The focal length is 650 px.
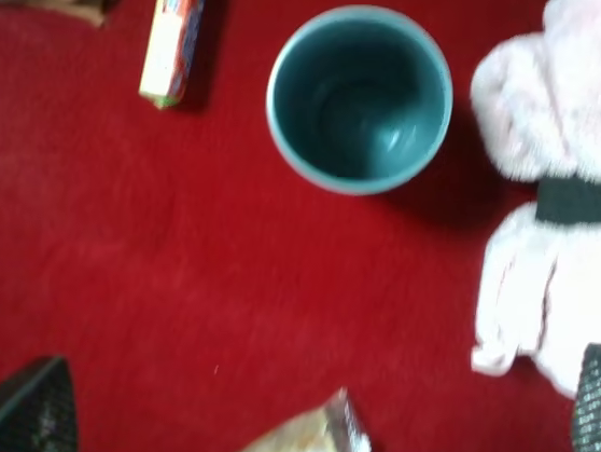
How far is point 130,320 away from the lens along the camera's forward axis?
0.39m

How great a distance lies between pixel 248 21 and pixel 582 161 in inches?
7.53

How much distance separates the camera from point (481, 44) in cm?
35.8

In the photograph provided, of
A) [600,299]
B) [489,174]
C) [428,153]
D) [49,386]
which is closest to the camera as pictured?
[49,386]

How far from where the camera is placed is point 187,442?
1.284ft

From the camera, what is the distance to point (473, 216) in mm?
366

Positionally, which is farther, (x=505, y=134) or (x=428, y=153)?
(x=505, y=134)

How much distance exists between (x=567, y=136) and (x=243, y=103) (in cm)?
17.2

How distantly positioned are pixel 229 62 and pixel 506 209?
175 millimetres

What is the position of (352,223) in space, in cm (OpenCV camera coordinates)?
(3.0, -0.1, 37.2)

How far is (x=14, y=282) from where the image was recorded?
1.287ft

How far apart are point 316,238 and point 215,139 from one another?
8.0 centimetres

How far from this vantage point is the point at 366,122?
0.36 metres

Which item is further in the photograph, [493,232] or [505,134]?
[493,232]

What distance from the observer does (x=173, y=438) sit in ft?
1.29

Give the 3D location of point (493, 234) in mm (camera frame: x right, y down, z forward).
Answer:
(107, 5, 365)

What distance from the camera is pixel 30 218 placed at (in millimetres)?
388

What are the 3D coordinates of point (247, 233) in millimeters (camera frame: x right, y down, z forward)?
(-31, 4, 378)

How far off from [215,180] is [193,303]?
73 millimetres

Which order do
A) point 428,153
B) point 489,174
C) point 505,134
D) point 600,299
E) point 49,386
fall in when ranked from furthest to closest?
point 489,174 → point 505,134 → point 600,299 → point 428,153 → point 49,386

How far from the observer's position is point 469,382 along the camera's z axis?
0.37 m

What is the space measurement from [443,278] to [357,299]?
5.0 cm

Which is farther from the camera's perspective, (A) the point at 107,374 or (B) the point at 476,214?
(A) the point at 107,374
